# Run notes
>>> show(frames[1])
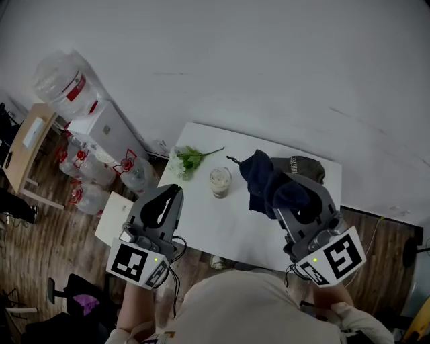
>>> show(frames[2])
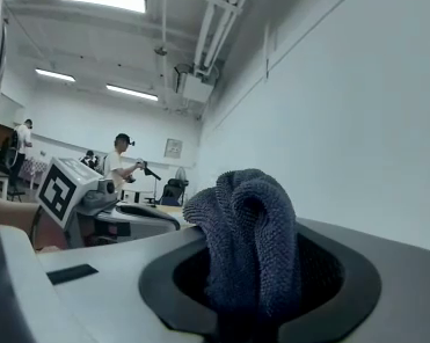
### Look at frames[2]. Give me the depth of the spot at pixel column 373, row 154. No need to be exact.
38 centimeters

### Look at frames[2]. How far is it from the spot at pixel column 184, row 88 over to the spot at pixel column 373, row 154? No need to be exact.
317 centimeters

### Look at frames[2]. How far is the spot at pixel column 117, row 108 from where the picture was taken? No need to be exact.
449 centimeters

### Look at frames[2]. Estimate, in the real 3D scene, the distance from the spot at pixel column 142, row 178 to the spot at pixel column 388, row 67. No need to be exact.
492 centimeters

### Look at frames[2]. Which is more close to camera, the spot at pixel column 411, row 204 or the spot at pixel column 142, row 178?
the spot at pixel column 411, row 204

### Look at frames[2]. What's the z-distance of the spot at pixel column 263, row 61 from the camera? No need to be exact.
122 centimeters

